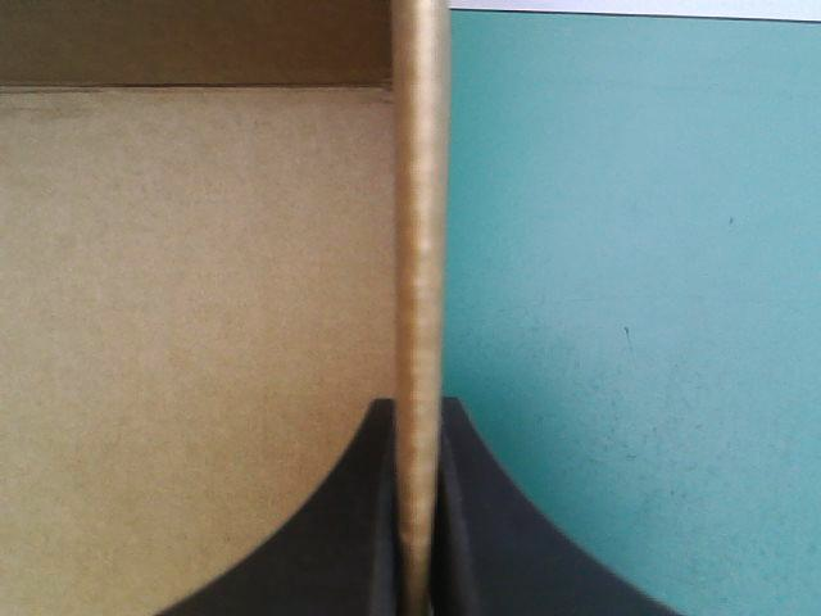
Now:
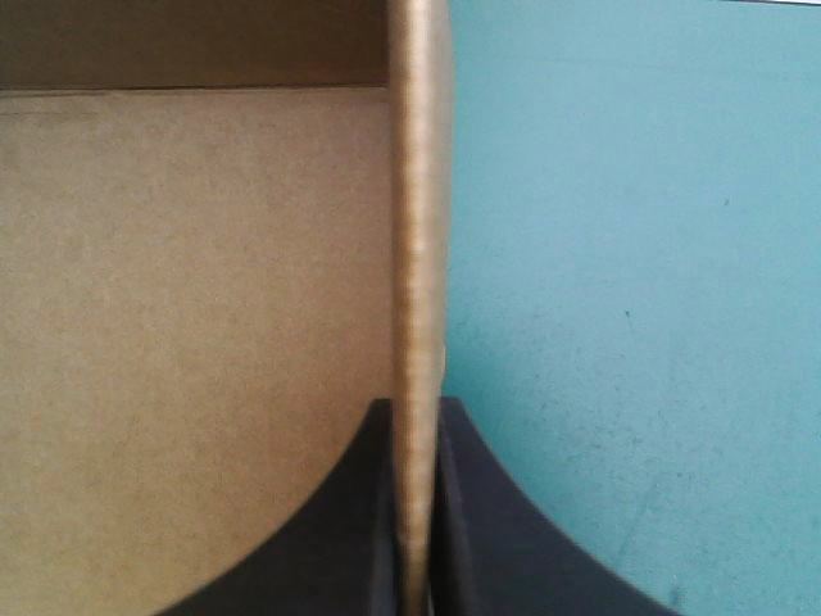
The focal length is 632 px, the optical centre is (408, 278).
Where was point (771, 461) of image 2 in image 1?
[768, 483]
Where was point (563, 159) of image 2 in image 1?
[569, 178]
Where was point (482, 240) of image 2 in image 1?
[488, 255]
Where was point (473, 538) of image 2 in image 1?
on the gripper
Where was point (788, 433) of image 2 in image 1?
[786, 455]
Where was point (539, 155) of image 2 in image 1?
[546, 174]
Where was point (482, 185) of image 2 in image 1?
[490, 202]
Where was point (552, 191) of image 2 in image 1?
[557, 209]
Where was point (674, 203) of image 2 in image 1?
[678, 221]
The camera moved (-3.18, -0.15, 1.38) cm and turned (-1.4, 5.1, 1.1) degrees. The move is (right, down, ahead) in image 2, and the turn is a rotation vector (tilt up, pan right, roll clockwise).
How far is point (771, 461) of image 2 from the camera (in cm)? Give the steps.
Match in image 1: (768, 483)
Lens distortion: small
Corrected for the turn = (768, 483) rotated by (1.4, -5.1, -1.1) degrees = (698, 451)
Shift in x = 698 - 771 = -73 px
Pixels from centre = 698 - 408 = 290 px
Depth = (focal length * move right - pixels from centre * move ahead) / shift = (632 * (-3.18) - 290 * 1.38) / (-73) = (-2009.76 - 400.2) / (-73) = -2409.96 / (-73) = 33.0 cm
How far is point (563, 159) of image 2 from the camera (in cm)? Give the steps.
Match in image 1: (569, 178)
Lens distortion: small
Corrected for the turn = (569, 178) rotated by (1.4, -5.1, -1.1) degrees = (509, 162)
Shift in x = 509 - 563 = -54 px
Pixels from centre = 509 - 408 = 101 px
Depth = (focal length * move right - pixels from centre * move ahead) / shift = (632 * (-3.18) - 101 * 1.38) / (-54) = (-2009.76 - 139.38) / (-54) = -2149.14 / (-54) = 39.8 cm
